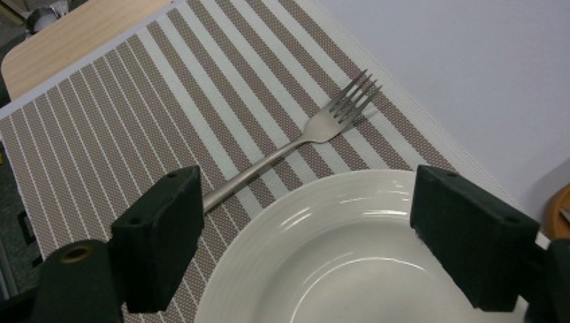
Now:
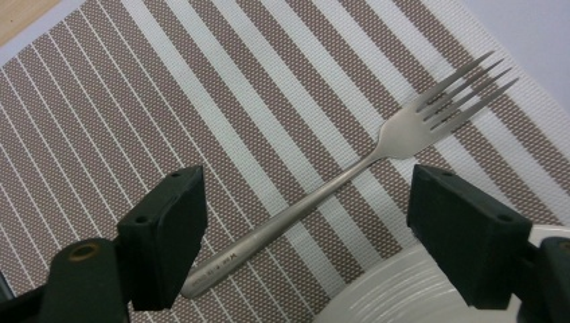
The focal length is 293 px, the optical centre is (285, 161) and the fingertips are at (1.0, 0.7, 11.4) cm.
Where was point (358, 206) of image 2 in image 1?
[288, 175]
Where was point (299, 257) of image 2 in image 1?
[245, 211]
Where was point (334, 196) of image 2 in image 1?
[272, 168]
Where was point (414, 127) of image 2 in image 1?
[328, 121]
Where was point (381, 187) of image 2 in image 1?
[305, 162]
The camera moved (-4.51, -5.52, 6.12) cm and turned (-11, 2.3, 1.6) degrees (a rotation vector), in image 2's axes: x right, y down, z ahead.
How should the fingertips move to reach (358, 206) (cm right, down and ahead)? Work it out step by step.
Match in image 1: (288, 175)
Lens distortion: small
With the camera's turn undone = (288, 175) rotated by (11, -2.3, -1.6) degrees = (276, 119)
Parallax in y = 119 - 206 = -87 px
Pixels from centre = 119 - 161 = -42 px
Depth = (focal length × move down - pixels from centre × move ahead) / parallax = (293 × (-5.52) - (-42) × 6.12) / (-87) = (-1617.36 - (-257.04)) / (-87) = -1360.32 / (-87) = 15.6 cm
Right of the camera = (x - centre x) × depth / focal length = (358 - 285) × 15.6 / 293 = 3.9 cm
Down from the camera = (y - centre y) × depth / focal length = (206 - 161) × 15.6 / 293 = 2.4 cm
From the fingertips = (right, down, depth) - fingertips = (3.9, 2.4, 15.6) - (1.0, 0.7, 11.4) = (2.9, 1.7, 4.2) cm
Is that point where the fingertips would close? no
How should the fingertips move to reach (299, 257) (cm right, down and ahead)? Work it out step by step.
Match in image 1: (245, 211)
Lens distortion: small
With the camera's turn undone = (245, 211) rotated by (11, -2.3, -1.6) degrees = (234, 156)
Parallax in y = 156 - 257 = -101 px
Pixels from centre = 156 - 161 = -5 px
Depth = (focal length × move down - pixels from centre × move ahead) / parallax = (293 × (-5.52) - (-5) × 6.12) / (-101) = (-1617.36 - (-30.6)) / (-101) = -1586.76 / (-101) = 15.7 cm
Right of the camera = (x - centre x) × depth / focal length = (299 - 285) × 15.7 / 293 = 0.8 cm
Down from the camera = (y - centre y) × depth / focal length = (257 - 161) × 15.7 / 293 = 5.1 cm
From the fingertips = (right, down, depth) - fingertips = (0.8, 5.1, 15.7) - (1.0, 0.7, 11.4) = (-0.2, 4.4, 4.3) cm
Is that point where the fingertips would close? no
